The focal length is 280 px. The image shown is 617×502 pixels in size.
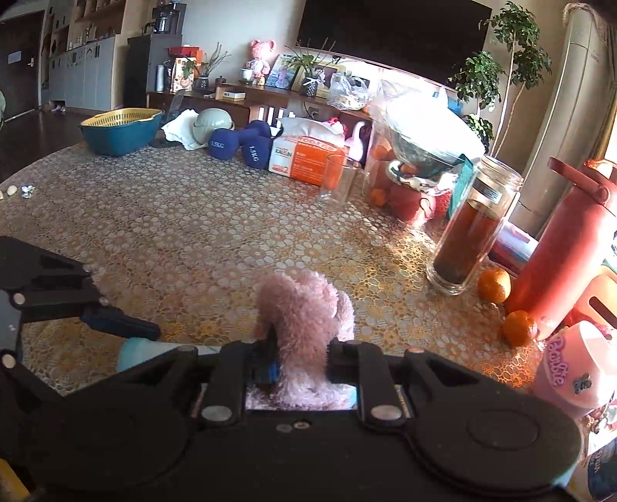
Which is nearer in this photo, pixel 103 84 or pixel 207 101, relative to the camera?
pixel 207 101

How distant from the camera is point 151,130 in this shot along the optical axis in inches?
19.77

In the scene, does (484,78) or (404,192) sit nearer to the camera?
(404,192)

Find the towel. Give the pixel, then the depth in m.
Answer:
[305,321], 0.104 m

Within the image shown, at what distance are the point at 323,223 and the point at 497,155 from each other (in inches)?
62.01

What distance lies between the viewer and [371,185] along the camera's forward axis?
49.6cm

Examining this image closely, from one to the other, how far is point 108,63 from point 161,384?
3.435 m

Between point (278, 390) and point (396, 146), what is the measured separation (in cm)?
41.7

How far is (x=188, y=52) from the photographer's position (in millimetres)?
1828

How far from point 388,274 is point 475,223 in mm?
126

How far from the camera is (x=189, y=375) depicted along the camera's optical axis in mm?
76

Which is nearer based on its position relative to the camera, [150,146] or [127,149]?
[127,149]

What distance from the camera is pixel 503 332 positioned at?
295 millimetres

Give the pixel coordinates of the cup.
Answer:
(135, 350)

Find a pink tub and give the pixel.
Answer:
[575, 371]

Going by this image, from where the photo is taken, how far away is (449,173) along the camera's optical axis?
1.285 ft

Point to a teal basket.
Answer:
(120, 129)

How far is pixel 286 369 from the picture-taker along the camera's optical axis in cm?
10.2

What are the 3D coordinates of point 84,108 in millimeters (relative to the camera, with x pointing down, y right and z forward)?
(-1912, -2712, 2397)

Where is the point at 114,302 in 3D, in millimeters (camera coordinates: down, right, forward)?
(37, -178, 229)

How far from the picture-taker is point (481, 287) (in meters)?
0.344
